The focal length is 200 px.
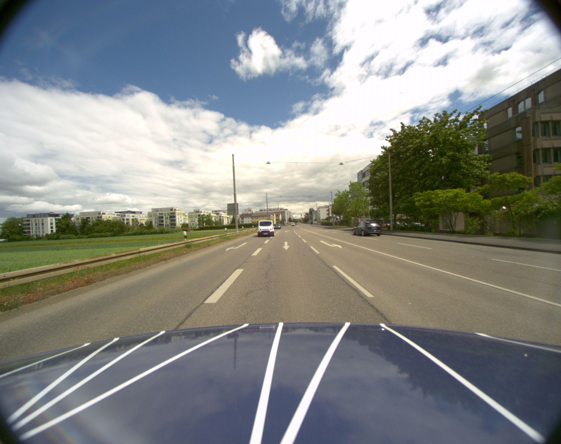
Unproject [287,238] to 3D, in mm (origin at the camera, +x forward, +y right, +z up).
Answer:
(20825, 637, -1508)

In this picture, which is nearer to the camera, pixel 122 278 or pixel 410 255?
pixel 122 278

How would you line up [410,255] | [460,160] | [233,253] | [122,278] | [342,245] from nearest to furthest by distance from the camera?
[122,278] → [410,255] → [233,253] → [342,245] → [460,160]

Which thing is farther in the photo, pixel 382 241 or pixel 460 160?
pixel 460 160

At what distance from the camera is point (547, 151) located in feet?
73.2

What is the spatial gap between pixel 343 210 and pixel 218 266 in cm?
4061

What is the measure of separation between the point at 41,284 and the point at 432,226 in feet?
97.1

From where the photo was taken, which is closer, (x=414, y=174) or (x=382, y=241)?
(x=382, y=241)

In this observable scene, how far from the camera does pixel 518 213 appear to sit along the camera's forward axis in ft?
47.3

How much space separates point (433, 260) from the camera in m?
7.97

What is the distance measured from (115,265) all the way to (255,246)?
8706mm

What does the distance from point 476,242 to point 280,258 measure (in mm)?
12215

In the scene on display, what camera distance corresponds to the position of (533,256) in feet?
27.4

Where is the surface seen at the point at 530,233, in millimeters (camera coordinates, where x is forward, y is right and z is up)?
(14556, 18370, -714)

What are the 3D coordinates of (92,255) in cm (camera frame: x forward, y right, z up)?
(2001, -1921, -318)

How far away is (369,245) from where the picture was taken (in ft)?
42.2

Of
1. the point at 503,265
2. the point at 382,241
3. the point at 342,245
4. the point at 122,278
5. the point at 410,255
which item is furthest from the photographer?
the point at 382,241

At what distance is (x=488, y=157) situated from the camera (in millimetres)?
21605

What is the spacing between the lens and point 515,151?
2315 cm

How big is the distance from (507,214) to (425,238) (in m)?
6.31

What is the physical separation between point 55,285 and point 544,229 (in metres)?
24.5

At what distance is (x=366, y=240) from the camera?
16.2 meters

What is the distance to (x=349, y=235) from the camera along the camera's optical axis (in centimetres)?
2262
